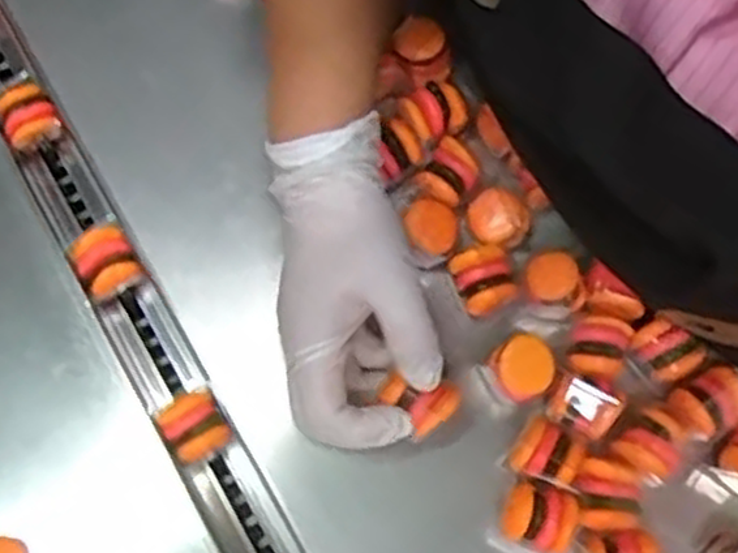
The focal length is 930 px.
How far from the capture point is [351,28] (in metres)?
0.427

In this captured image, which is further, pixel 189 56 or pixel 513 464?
pixel 189 56

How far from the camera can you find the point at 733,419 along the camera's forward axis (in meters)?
0.462

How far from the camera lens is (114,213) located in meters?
0.496

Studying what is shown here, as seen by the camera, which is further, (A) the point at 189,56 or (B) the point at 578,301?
(A) the point at 189,56

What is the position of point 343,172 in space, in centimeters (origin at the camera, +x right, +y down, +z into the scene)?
(-1.2, -4.7, 42.3)

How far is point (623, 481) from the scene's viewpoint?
0.442m

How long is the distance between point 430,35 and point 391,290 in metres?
0.169

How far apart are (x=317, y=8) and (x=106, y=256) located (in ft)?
0.581

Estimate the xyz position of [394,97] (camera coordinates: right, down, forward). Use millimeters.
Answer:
(14, -98, 509)

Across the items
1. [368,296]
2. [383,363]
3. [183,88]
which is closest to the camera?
[368,296]

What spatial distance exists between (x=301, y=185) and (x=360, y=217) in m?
0.034

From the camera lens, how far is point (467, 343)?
494 millimetres

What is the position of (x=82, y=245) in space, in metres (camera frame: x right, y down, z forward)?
(-0.152, -0.016, 0.486)

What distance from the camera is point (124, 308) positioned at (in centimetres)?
51.1

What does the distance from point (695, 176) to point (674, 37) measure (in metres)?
0.044

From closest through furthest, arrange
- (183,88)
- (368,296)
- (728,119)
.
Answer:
(728,119) < (368,296) < (183,88)

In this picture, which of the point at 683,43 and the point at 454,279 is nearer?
the point at 683,43

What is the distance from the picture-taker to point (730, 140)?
275mm

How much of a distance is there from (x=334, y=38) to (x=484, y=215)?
12.5 centimetres

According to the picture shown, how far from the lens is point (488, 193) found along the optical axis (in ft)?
1.594

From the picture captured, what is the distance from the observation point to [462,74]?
515 mm

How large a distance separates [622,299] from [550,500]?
0.349 ft
